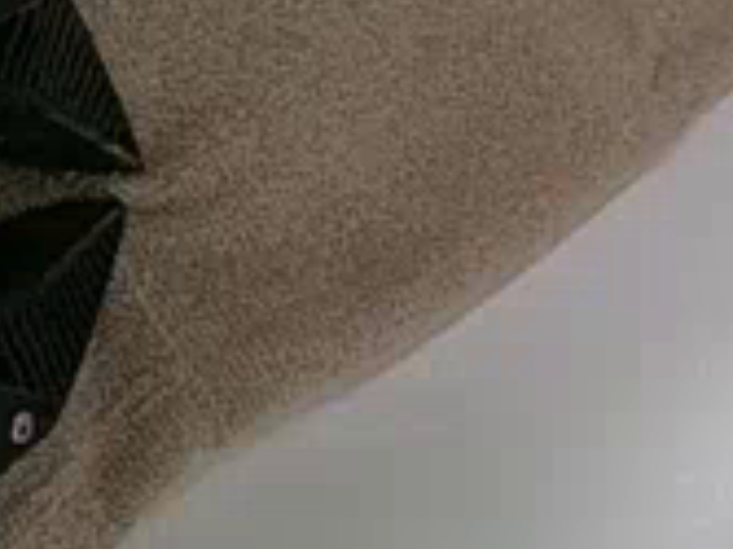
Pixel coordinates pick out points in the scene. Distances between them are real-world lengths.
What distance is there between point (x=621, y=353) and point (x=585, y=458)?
31mm

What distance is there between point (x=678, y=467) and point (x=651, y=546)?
23mm

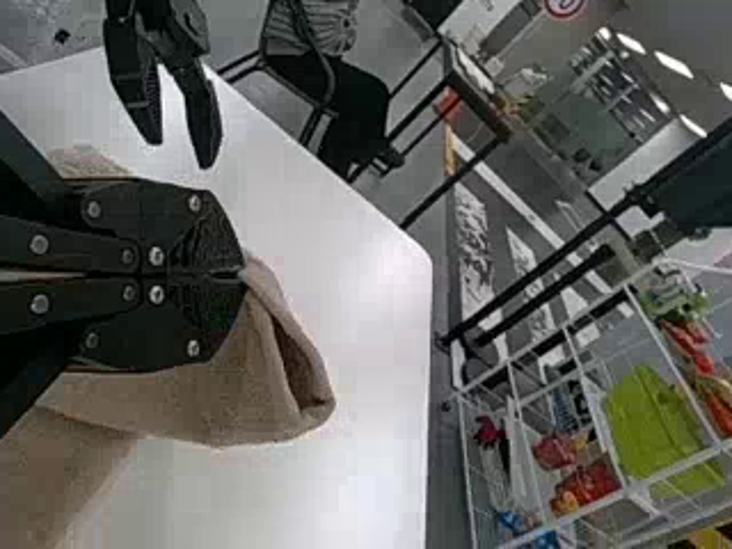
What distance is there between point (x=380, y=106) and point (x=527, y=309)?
1244mm

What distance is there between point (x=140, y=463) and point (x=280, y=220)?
389mm

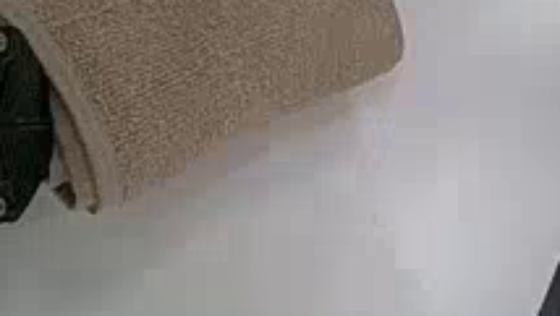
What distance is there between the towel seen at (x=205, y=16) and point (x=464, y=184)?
194mm

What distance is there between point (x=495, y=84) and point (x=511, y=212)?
90mm

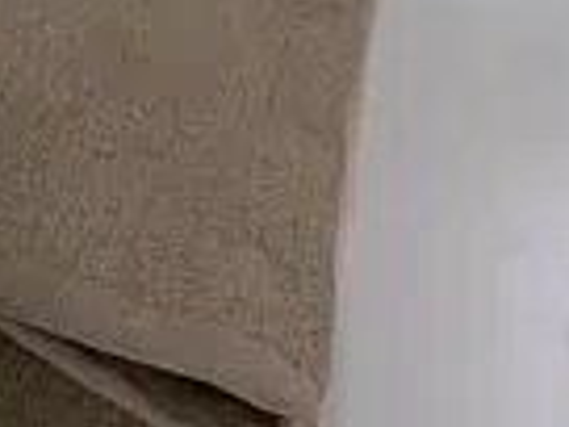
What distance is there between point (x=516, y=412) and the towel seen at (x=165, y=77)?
180mm

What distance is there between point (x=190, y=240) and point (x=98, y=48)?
81mm

